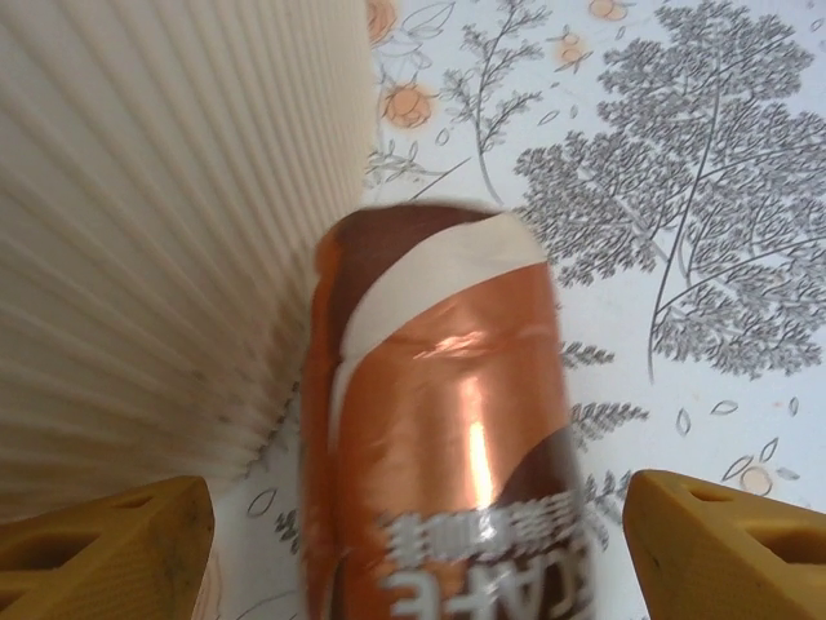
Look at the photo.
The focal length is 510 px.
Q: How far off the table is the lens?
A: roughly 14.3 centimetres
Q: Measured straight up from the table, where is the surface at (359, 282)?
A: roughly 6.3 centimetres
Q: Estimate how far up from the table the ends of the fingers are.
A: roughly 4.3 centimetres
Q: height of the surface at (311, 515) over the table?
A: roughly 5.3 centimetres
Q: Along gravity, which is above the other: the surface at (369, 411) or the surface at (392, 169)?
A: the surface at (369, 411)
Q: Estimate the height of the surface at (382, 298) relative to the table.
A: roughly 6.3 centimetres
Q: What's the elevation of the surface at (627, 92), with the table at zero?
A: roughly 0.0 centimetres
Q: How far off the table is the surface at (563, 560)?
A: roughly 5.4 centimetres
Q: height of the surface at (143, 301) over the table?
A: roughly 7.8 centimetres
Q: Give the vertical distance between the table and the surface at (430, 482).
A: roughly 5.9 centimetres
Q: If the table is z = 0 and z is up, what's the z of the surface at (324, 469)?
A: roughly 5.7 centimetres
